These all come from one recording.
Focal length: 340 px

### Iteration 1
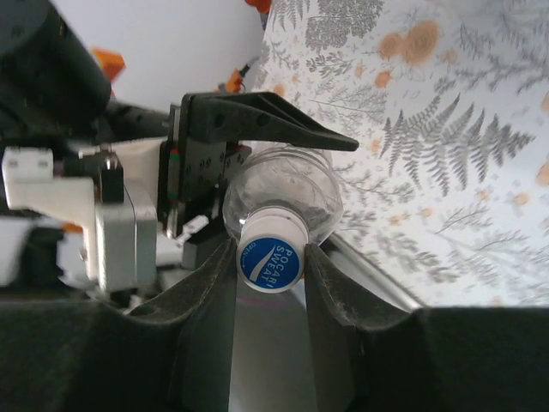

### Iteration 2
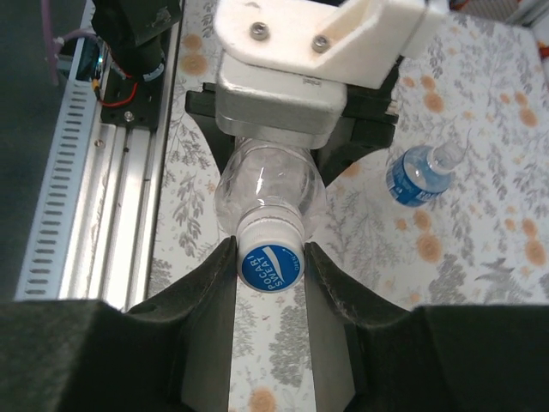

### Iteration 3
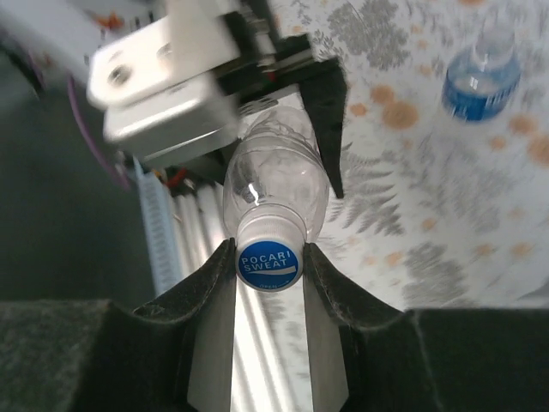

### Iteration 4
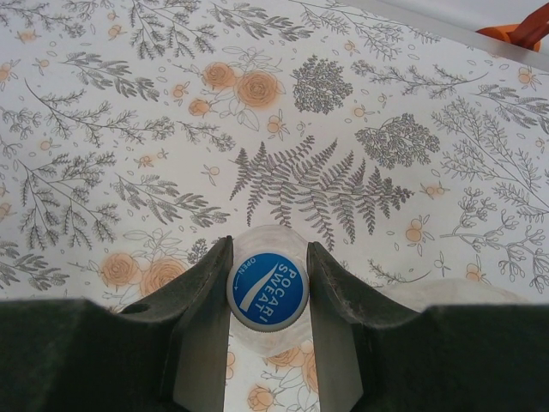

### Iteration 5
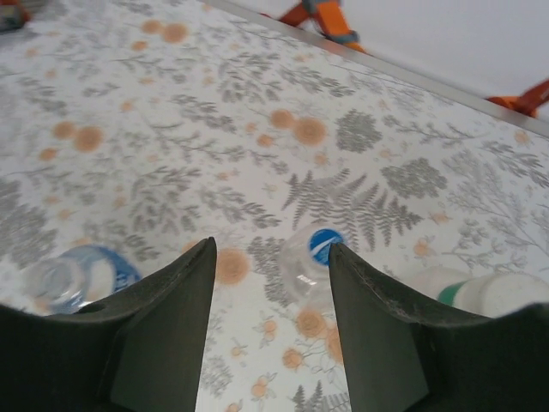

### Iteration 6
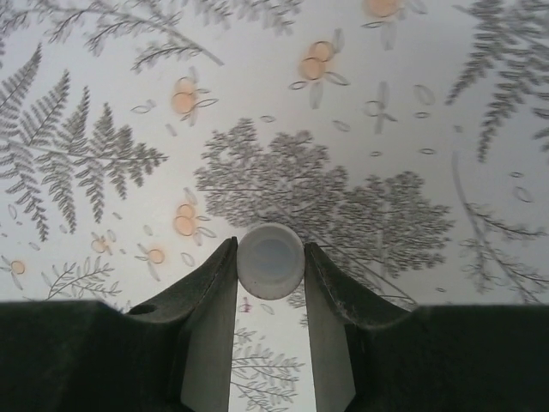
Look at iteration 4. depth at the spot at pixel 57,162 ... 31 cm.
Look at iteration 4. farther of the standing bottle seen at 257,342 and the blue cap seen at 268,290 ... The standing bottle.
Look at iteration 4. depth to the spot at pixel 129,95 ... 32 cm.
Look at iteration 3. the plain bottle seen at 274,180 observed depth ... 17 cm.
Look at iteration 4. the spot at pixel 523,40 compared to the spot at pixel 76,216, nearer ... The spot at pixel 76,216.
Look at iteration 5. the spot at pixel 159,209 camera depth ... 41 cm.
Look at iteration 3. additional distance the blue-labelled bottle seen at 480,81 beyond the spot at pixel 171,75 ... 21 cm.
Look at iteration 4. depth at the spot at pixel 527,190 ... 29 cm.
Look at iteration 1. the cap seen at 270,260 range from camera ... 14 cm.
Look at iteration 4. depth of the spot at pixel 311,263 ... 13 cm.
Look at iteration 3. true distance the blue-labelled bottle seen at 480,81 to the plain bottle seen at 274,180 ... 26 cm.
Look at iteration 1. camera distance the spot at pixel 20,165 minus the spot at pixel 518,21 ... -17 cm.
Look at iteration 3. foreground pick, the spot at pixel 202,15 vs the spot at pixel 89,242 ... The spot at pixel 202,15.
